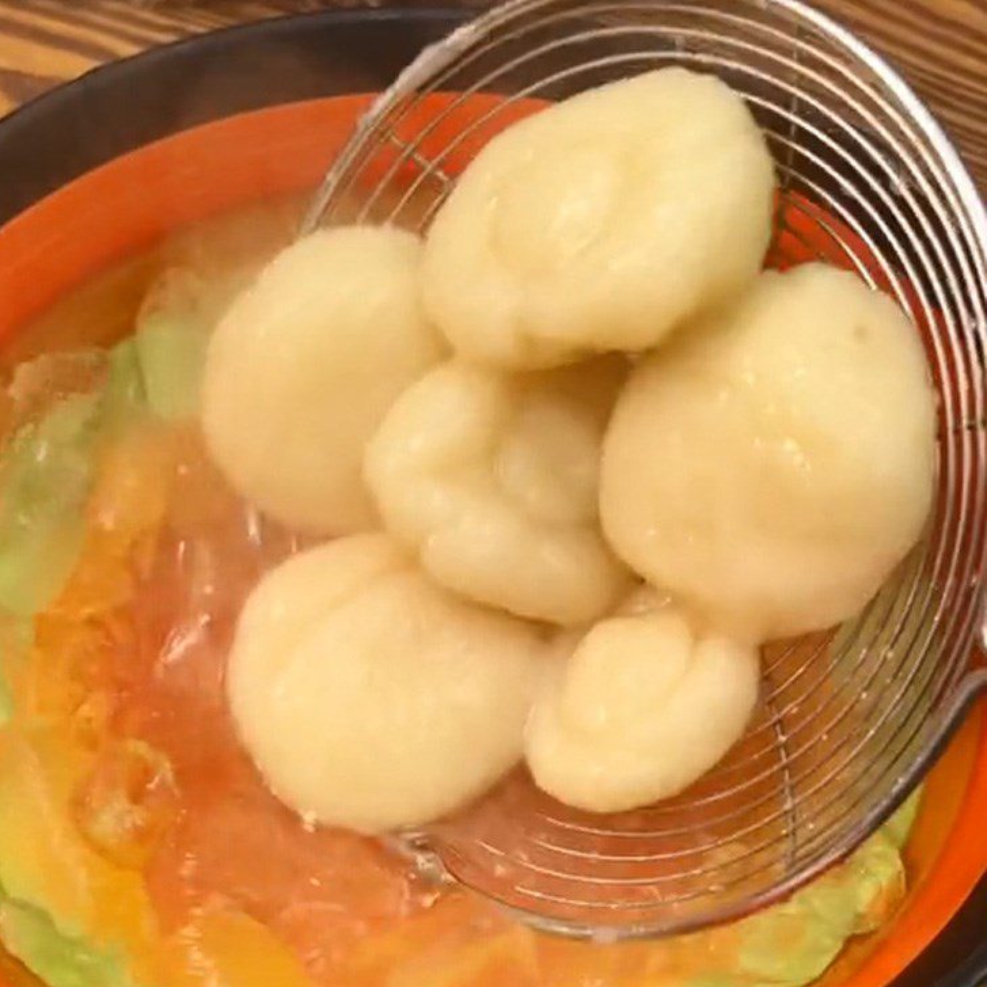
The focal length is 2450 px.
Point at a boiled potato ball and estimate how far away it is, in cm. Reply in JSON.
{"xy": [774, 455], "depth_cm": 41.4}
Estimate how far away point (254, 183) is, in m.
0.52
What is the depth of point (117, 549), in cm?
52.9
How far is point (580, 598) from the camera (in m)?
0.46
